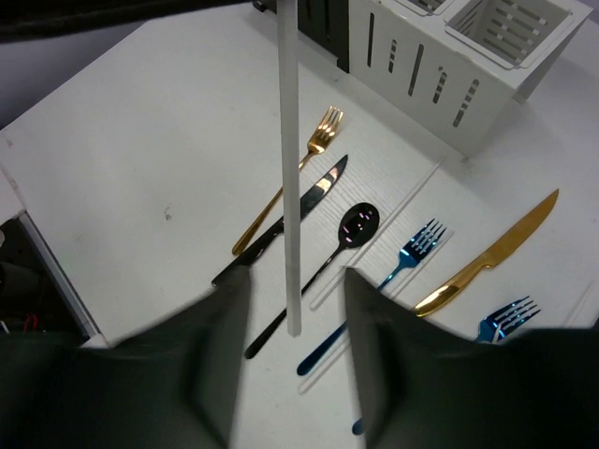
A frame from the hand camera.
Q: Would the black spoon at (357,224) remain out ahead of the end effector after it moves 70 mm forward?
A: Yes
Q: Would the gold fork at (318,136) remain out ahead of the end effector after it moves 620 mm forward?
A: No
Q: Would the white caddy at (468,65) remain out ahead of the end effector after it moves 460 mm forward?
A: No
Q: Would the black caddy at (323,27) remain out ahead of the end effector after it moves 600 mm forward?
A: No
Q: Would the black knife at (323,182) remain out ahead of the end effector after it moves 500 mm forward?
A: No
Q: Would the blue fork at (421,238) remain out ahead of the end effector after it moves 120 mm forward?
A: Yes
Q: Check whether the end effector's approach axis comes within 35 mm of the black caddy at (323,27).
A: No
Q: What is the current distance between the fingertips and the gold knife at (497,252)?
A: Looks like 314 mm.
